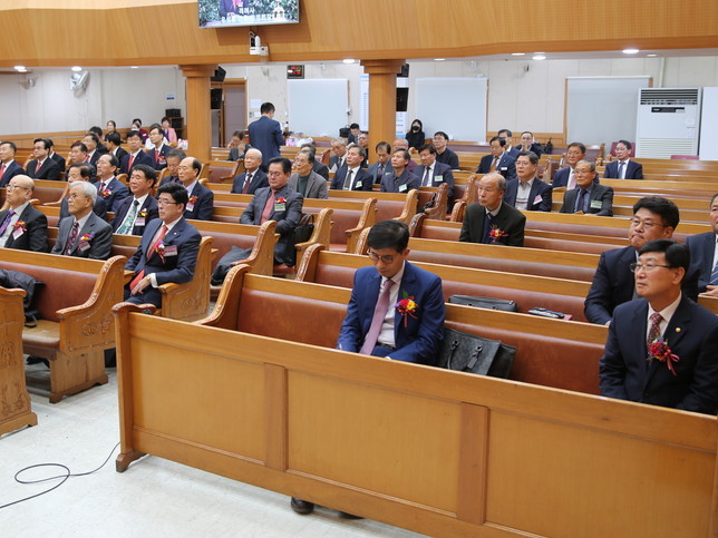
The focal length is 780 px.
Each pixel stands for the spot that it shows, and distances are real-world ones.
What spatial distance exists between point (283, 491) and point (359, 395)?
0.62m

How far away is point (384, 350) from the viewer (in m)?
3.61

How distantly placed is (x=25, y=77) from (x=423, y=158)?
961 centimetres

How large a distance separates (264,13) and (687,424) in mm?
8969

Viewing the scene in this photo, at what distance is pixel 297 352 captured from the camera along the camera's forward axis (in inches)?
132

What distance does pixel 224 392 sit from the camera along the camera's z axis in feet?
11.8

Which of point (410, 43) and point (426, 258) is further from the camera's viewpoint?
point (410, 43)

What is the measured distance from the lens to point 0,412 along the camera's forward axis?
4224mm

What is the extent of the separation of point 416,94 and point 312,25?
6.51 metres

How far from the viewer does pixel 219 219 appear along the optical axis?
744 cm

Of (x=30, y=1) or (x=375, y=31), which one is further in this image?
(x=30, y=1)

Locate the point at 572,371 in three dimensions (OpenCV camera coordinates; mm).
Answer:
(978, 470, 3635)

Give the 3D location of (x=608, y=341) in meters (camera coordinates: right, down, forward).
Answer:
(1.03, 0.30, 3.29)

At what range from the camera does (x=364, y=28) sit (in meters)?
10.0

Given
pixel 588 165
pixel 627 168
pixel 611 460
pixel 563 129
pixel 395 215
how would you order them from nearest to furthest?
pixel 611 460 < pixel 588 165 < pixel 395 215 < pixel 627 168 < pixel 563 129

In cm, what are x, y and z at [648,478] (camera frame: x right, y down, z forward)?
(101, 73, 279)

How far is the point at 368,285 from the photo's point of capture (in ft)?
12.1

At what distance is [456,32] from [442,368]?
6882mm

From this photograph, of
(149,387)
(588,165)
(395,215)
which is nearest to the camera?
(149,387)

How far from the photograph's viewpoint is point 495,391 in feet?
9.83

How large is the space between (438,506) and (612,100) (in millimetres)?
13241

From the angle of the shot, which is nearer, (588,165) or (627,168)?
(588,165)

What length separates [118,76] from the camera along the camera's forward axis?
56.2 feet
